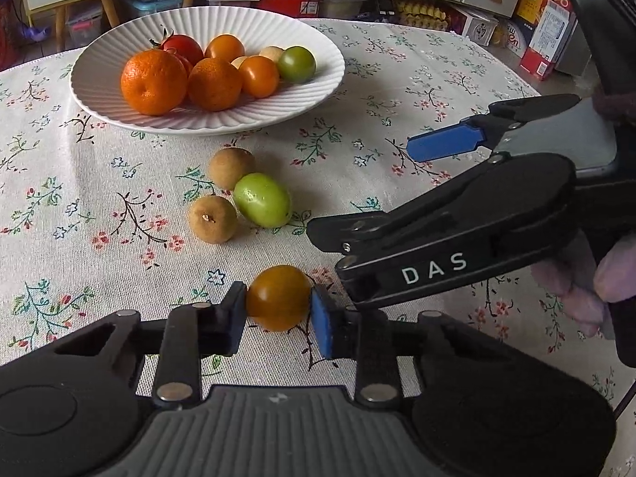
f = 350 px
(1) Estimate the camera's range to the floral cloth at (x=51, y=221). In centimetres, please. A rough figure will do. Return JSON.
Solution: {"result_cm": 18}
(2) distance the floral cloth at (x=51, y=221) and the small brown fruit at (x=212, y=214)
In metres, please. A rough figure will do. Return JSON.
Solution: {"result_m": 0.10}
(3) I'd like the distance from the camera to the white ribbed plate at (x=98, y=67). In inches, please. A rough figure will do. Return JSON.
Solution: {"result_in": 9}
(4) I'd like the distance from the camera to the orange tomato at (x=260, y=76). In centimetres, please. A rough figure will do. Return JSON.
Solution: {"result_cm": 22}
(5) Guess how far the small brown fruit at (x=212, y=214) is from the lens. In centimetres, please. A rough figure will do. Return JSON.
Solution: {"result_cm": 17}
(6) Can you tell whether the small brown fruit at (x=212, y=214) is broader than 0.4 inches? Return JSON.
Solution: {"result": true}
